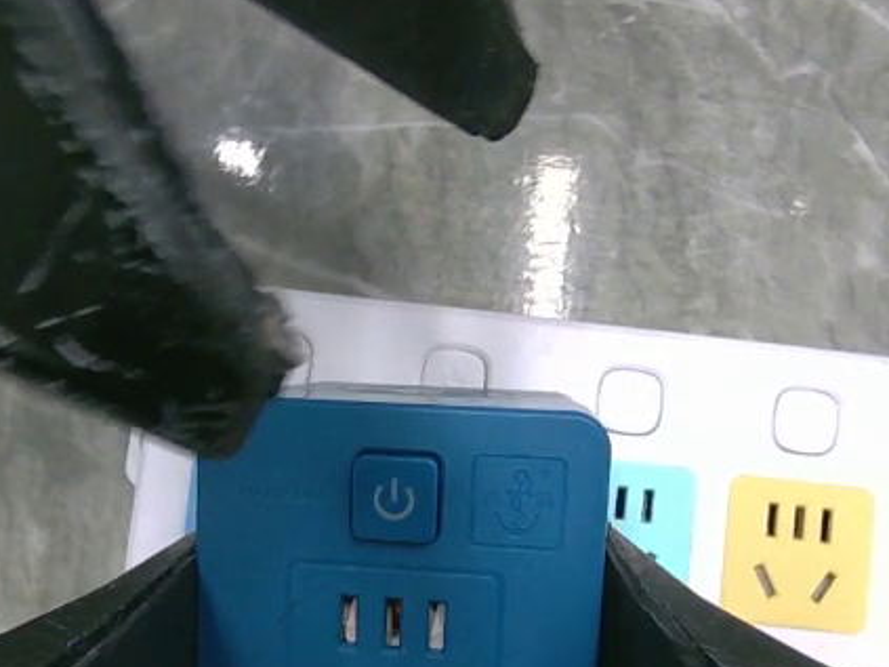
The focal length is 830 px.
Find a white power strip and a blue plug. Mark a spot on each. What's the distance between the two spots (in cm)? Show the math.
White power strip: at (726, 411), depth: about 19.5 cm
Blue plug: at (400, 539), depth: about 11.5 cm
Difference across the image: about 7.6 cm
Depth difference = 19.5 - 11.5 = 8.0 cm
Distance = sqrt(difference across the image^2 + depth difference^2) = sqrt(7.6^2 + 8.0^2) = 11.0 cm
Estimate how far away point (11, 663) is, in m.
0.09
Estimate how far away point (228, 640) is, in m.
0.12
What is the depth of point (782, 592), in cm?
19.1
